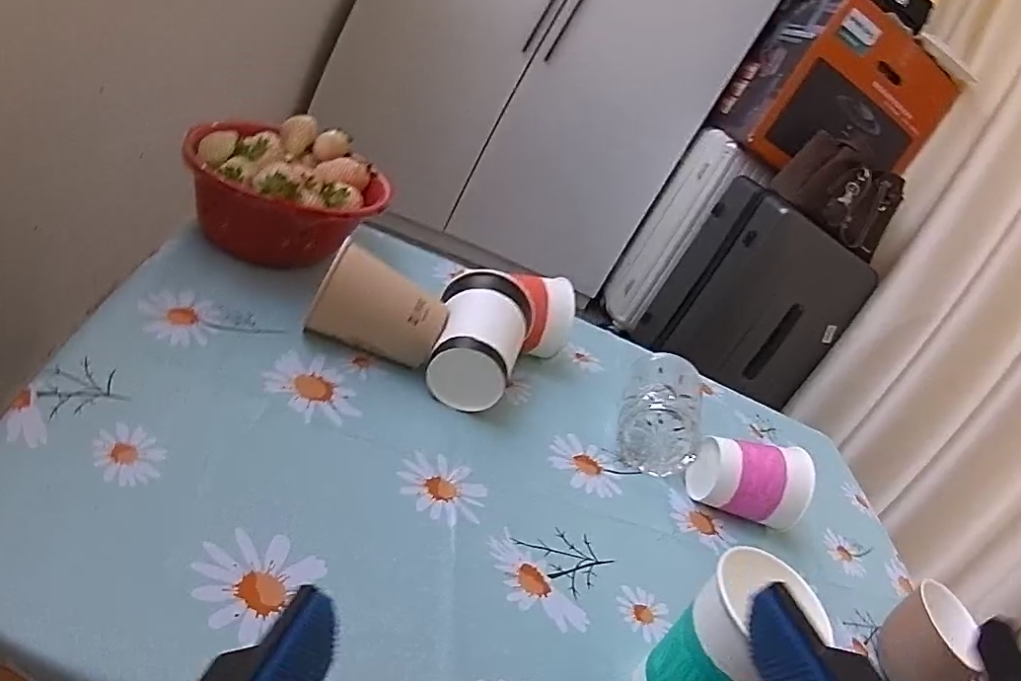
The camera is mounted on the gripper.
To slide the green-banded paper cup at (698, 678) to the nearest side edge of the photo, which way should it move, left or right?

right

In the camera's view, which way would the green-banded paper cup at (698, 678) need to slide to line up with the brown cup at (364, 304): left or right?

left

